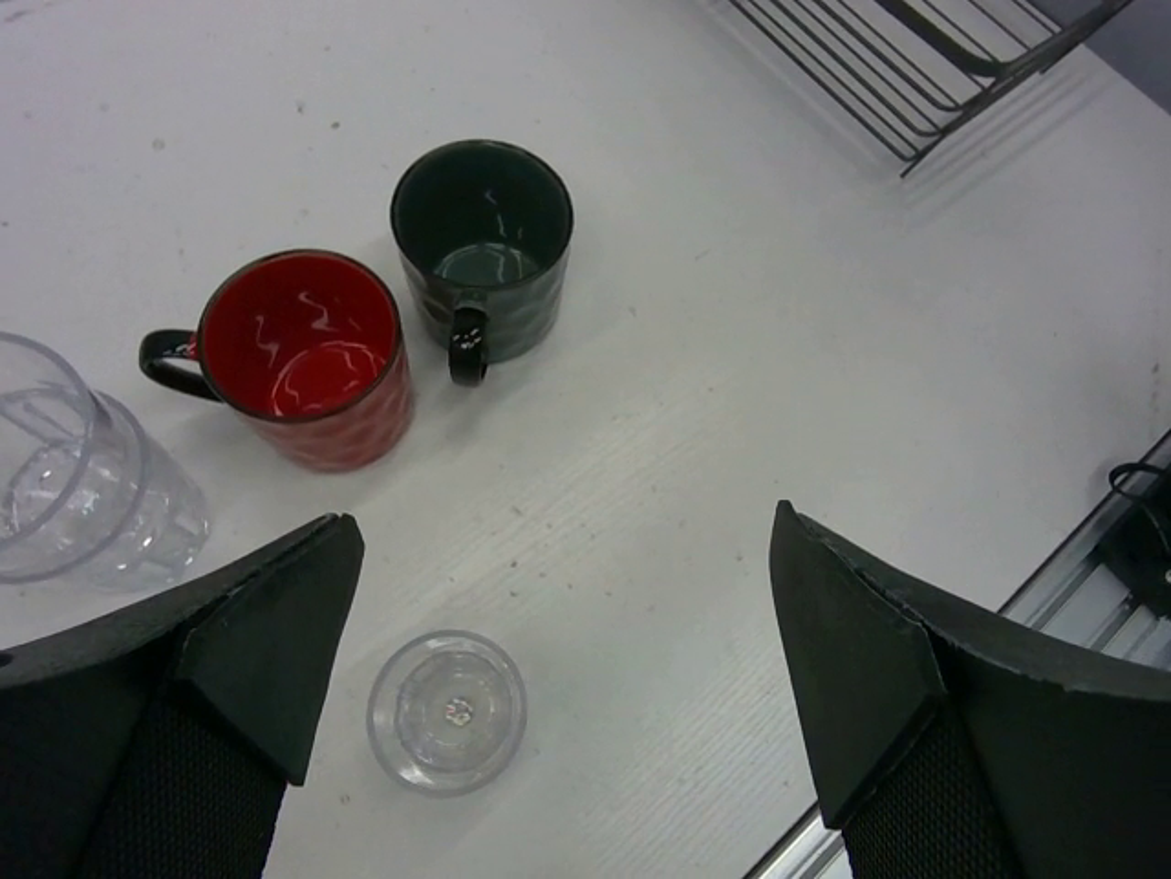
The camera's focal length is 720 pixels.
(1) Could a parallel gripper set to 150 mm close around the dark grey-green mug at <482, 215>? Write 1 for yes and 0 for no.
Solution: 1
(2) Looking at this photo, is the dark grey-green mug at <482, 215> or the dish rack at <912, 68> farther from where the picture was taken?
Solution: dish rack
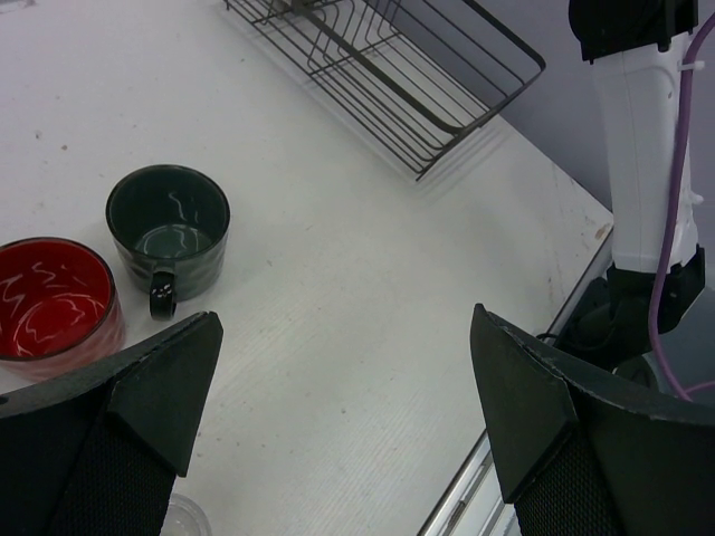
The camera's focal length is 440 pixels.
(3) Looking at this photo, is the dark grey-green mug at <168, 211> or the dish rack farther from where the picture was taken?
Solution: dish rack
